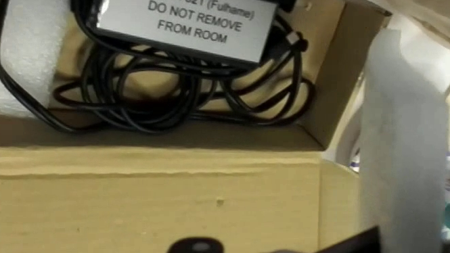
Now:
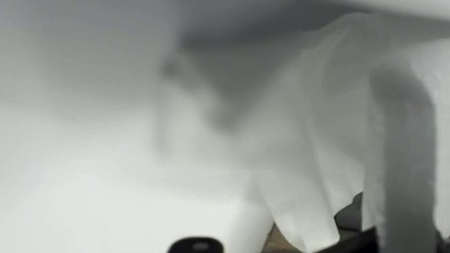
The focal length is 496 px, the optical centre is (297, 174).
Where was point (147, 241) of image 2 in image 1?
out of view
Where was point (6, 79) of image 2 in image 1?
out of view
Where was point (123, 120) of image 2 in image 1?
out of view
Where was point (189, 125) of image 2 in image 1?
out of view
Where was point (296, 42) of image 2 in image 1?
out of view
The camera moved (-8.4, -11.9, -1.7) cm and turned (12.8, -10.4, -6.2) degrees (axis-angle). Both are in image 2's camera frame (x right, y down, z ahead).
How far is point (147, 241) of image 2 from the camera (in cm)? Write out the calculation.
Same point in image 1: out of view, so can't triangulate
Depth ≈ 27.4 cm
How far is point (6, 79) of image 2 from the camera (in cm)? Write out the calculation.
Same point in image 1: out of view, so can't triangulate
Depth ≈ 21.2 cm
